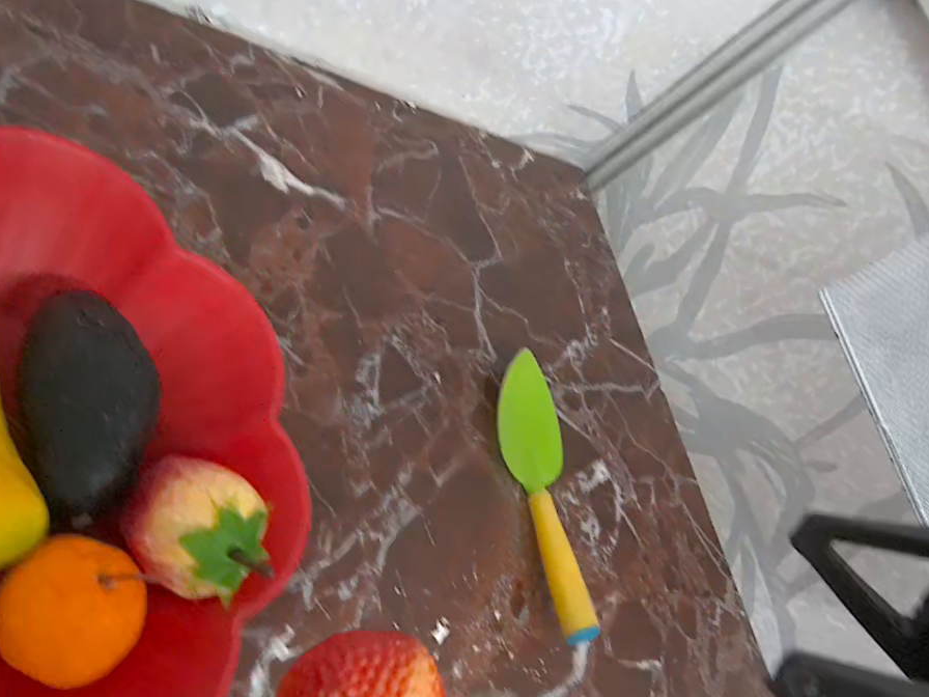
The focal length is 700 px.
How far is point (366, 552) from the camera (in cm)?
40.2
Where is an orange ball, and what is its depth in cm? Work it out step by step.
Pixel: (72, 590)
Endpoints: (24, 559), (116, 664)
Apparent size = √((116 − 24)² + (664 − 559)²) = 140 px
Actual size ≈ 4.9 cm
Depth = focal length × actual size / apparent size = 700 × 4.9 / 140 = 24.5 cm
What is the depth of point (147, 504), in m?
0.27
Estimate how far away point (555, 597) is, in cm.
47.6
